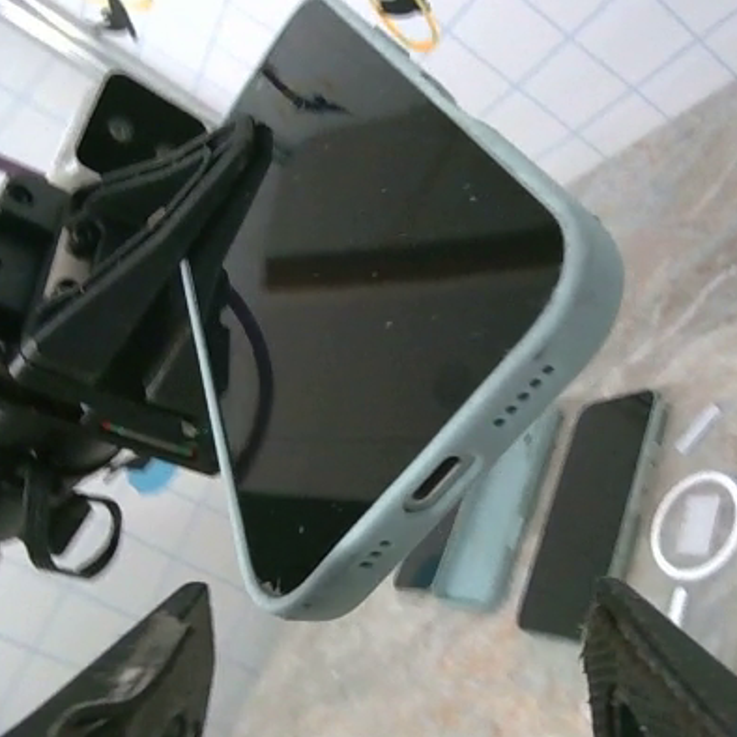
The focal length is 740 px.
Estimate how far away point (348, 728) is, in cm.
53.1
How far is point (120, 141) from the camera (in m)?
0.252
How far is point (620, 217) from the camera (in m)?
0.590
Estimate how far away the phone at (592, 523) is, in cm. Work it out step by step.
Real size ≈ 14.5 cm
Edges: (558, 636), (632, 393)
Size in the image = √((632 − 558)² + (636 − 393)²) = 254 px
Depth = focal length × real size / size in the image = 740 × 14.5 / 254 = 42.2 cm
